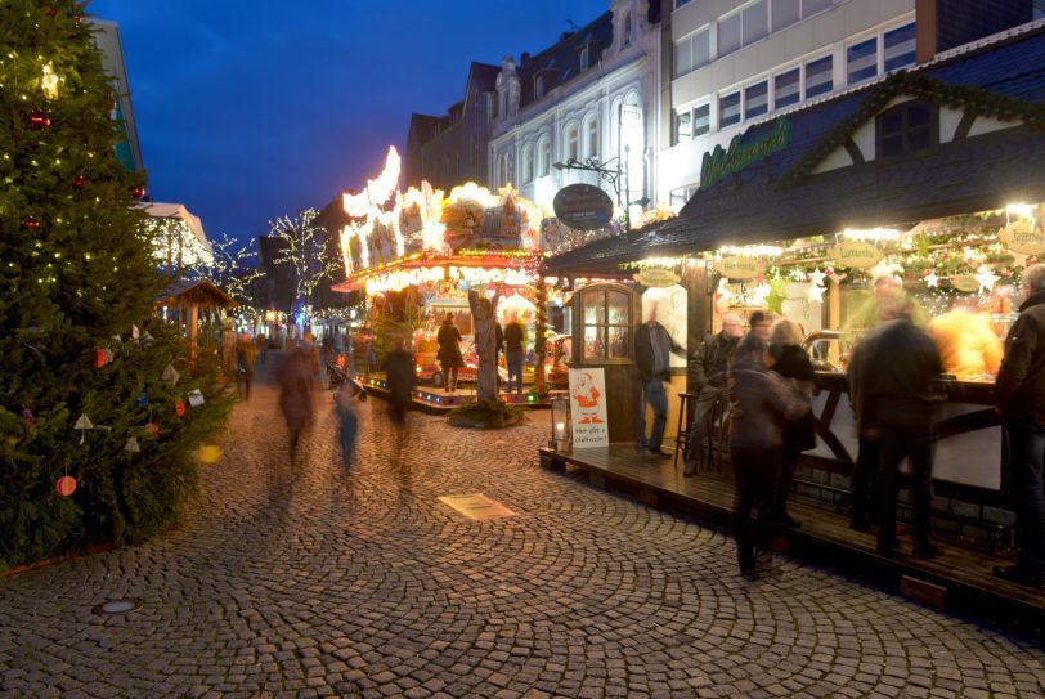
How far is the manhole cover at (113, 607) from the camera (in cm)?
469.5
